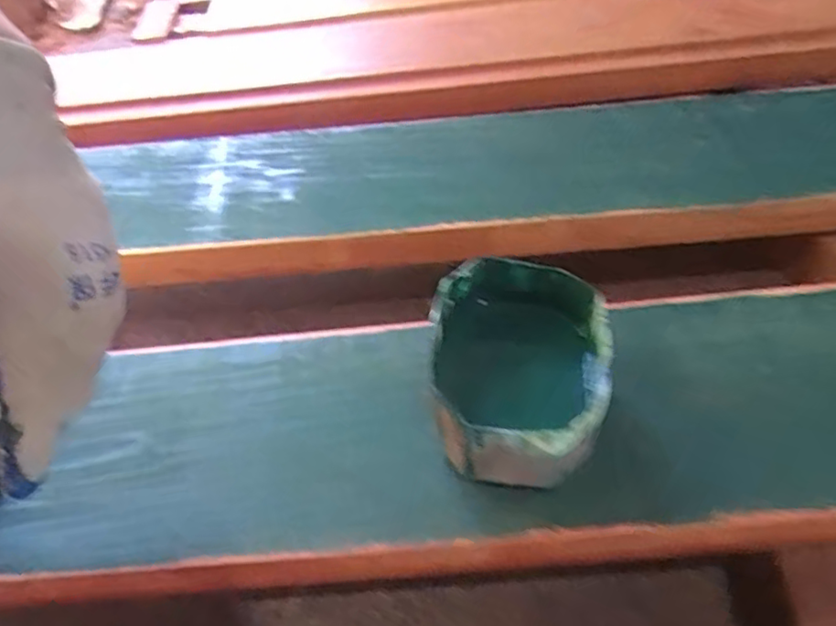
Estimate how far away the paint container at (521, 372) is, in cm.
55.4
